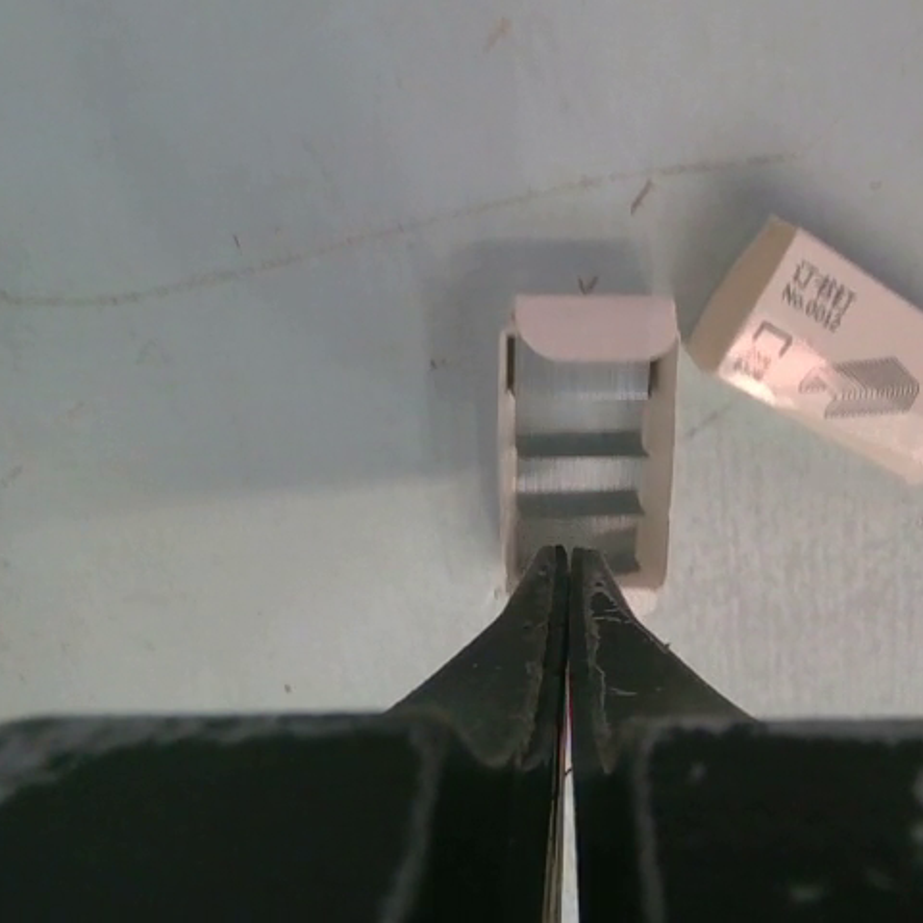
**Question:** How far to the left or right of where the gripper is pointing is the small box located at (814, 337)?
**Answer:** 4 centimetres right.

**Question:** What's the depth of the small box located at (814, 337) in this frame?
**Answer:** ~15 centimetres.

